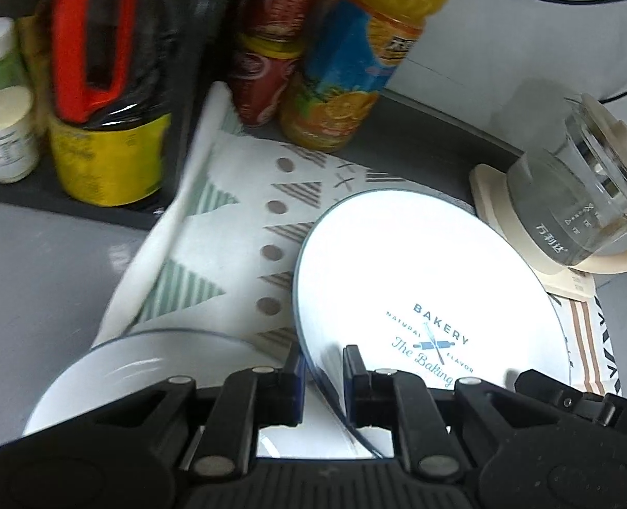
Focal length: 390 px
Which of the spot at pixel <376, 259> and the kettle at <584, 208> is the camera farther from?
the kettle at <584, 208>
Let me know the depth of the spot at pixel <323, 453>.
0.214 m
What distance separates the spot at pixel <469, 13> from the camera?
0.312 m
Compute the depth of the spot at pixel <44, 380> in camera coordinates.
0.200 m
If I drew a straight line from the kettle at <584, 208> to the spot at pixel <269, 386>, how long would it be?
0.357 m
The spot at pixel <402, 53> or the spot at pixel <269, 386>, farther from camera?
the spot at pixel <402, 53>
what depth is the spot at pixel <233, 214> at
0.308 m
